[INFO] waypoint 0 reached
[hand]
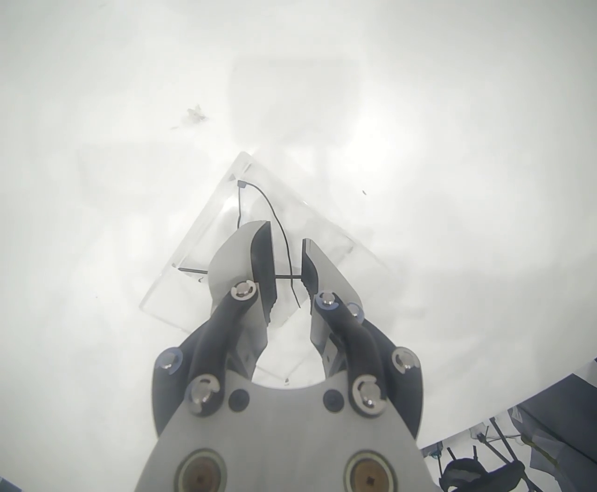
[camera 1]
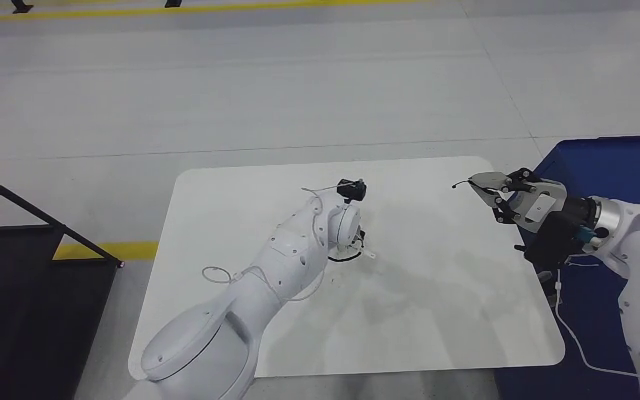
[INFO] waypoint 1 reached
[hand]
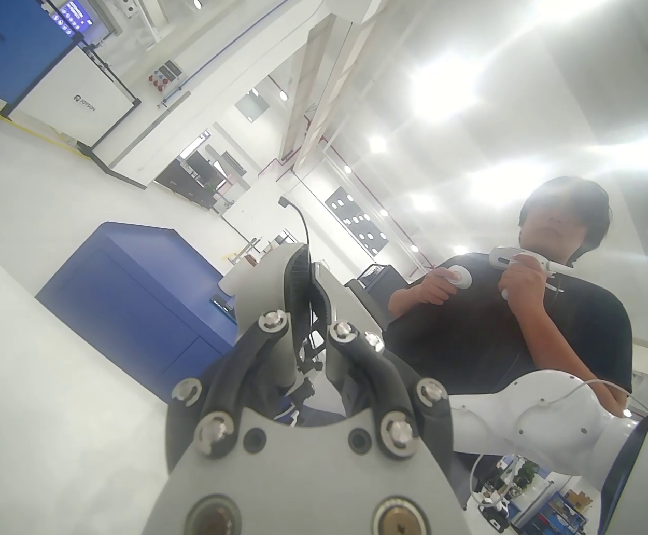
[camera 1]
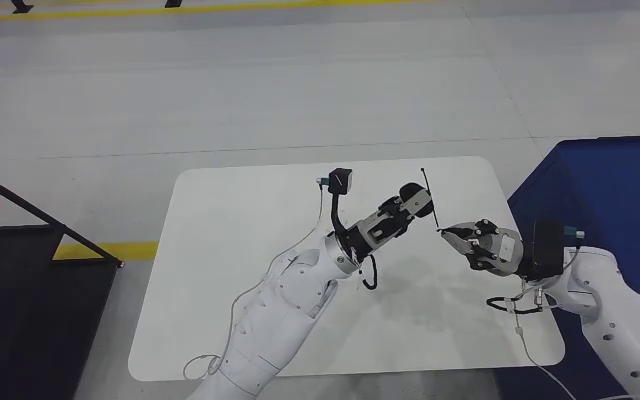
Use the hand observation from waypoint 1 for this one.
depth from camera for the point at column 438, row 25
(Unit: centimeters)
379.8
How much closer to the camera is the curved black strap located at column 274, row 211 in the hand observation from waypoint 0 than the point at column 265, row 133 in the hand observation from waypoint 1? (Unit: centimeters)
648.8
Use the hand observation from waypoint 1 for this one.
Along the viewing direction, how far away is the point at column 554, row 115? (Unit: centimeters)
365.4
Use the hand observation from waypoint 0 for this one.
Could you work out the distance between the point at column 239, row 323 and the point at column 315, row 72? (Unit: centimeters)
13.4
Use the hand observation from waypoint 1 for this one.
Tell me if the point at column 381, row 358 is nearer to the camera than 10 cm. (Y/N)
Y
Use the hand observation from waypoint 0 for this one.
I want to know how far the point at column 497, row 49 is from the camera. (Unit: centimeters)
12.0
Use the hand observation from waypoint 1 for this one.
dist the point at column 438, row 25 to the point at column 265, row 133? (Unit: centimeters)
447.8
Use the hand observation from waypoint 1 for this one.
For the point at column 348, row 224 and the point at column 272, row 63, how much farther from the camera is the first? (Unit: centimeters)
342.3
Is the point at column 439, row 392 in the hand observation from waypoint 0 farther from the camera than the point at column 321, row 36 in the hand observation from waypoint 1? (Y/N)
N
